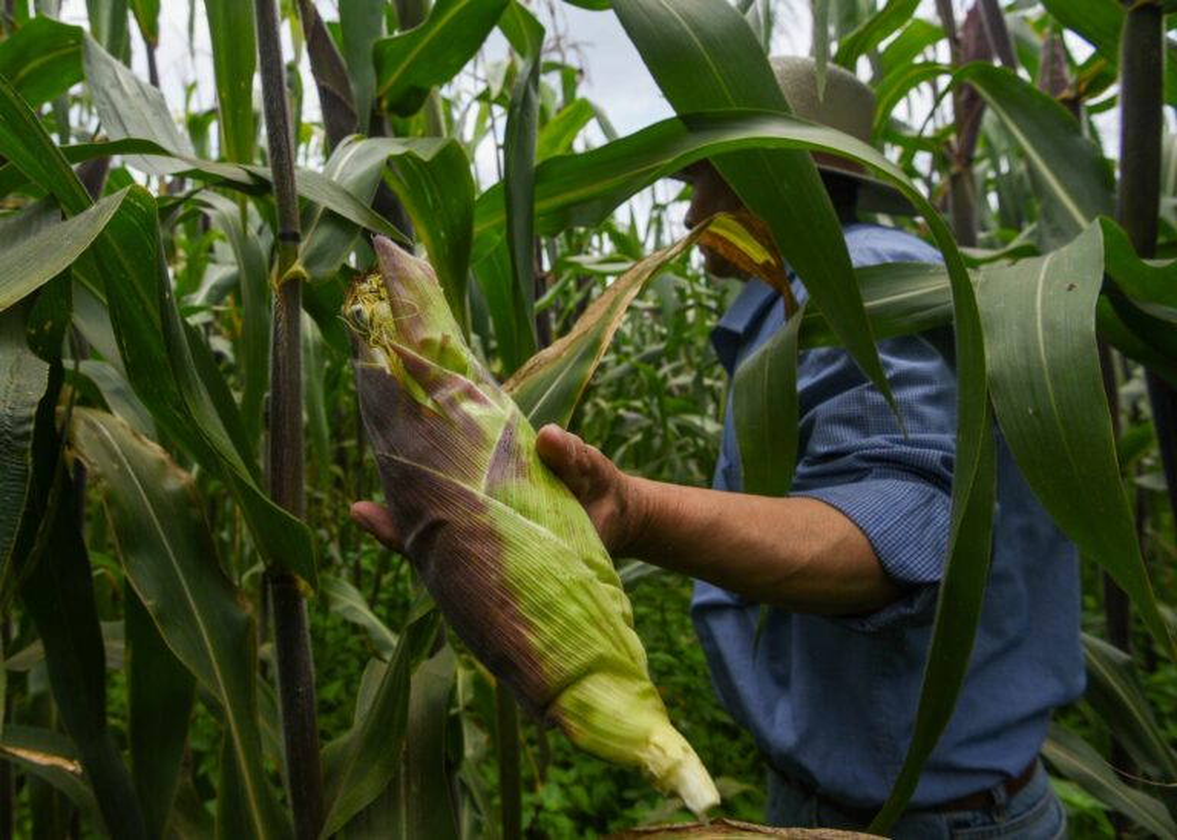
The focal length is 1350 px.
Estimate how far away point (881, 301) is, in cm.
108.8
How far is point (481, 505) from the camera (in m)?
0.692
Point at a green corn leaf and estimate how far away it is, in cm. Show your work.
Position in the image: (1062, 408)
Edges: (1022, 261), (1173, 653)
Size in pixels = √((1173 - 1022)² + (653 - 261)²) = 420 px
Physical size ≈ 28.0 cm
Distance = focal length × physical size / size in pixels = 1350 × 28.0 / 420 = 90.0 cm
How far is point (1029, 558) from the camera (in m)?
1.347
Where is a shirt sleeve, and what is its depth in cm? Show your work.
Position in the image: (883, 462)
Edges: (880, 342), (914, 621)
Size in pixels = √((914 - 880)² + (621 - 342)²) = 281 px
Physical size ≈ 24.3 cm
Distance = focal length × physical size / size in pixels = 1350 × 24.3 / 281 = 116.7 cm
